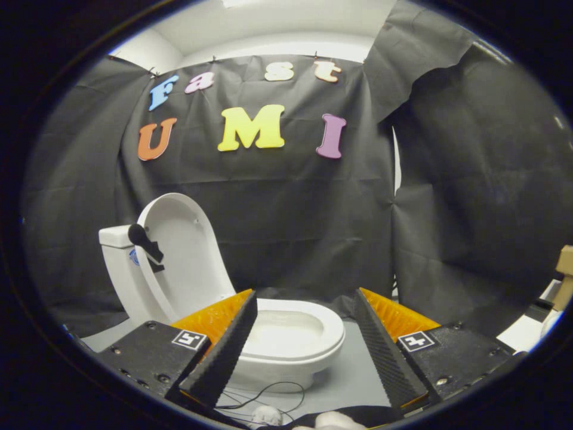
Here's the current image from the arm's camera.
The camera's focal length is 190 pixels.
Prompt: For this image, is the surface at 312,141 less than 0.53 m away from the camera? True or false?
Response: False

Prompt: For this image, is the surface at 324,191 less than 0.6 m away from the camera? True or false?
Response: False

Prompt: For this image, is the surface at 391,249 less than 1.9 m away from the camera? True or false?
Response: True

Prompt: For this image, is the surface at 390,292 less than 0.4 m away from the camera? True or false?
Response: False

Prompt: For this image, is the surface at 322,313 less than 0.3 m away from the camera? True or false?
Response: False

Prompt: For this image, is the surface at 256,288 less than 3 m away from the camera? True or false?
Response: True

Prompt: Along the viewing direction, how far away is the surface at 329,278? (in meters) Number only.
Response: 1.139

